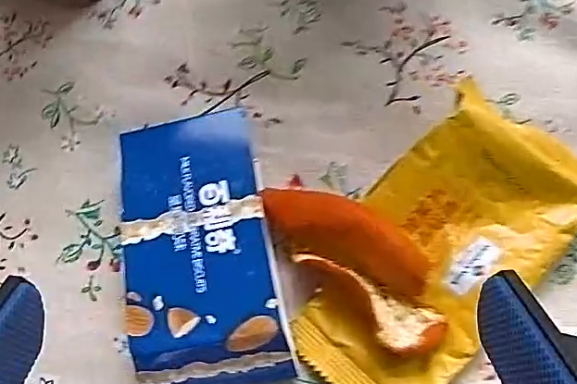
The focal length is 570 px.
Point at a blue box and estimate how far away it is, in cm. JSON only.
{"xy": [203, 318], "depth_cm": 18.7}
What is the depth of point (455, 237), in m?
0.20
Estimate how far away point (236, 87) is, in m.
0.25
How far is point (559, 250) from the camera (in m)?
0.19
